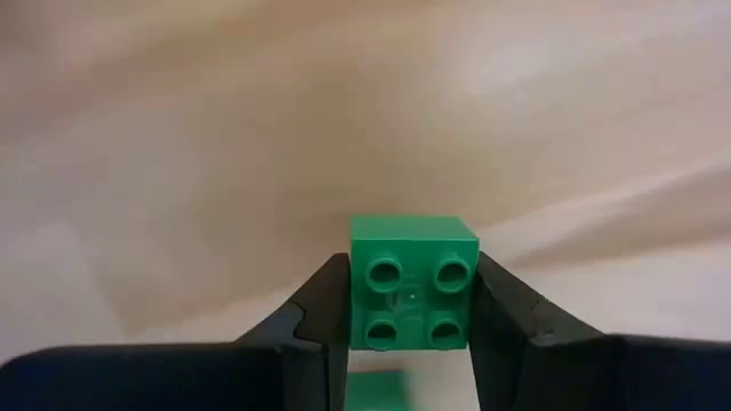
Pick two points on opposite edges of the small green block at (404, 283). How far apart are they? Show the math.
True size ≈ 2.9 cm
Edge pixels: (351, 283), (471, 283)
Size in the image = 471 - 351 = 120 px
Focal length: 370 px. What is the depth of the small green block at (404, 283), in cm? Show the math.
Depth = focal length · true size / size in the image = 370 · 2.9 / 120 = 8.9 cm
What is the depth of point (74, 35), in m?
0.106
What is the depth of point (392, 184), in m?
0.127
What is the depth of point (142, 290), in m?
0.129
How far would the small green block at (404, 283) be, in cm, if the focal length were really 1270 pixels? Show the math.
Depth = focal length · true size / size in the image = 1270 · 2.9 / 120 = 30.7 cm
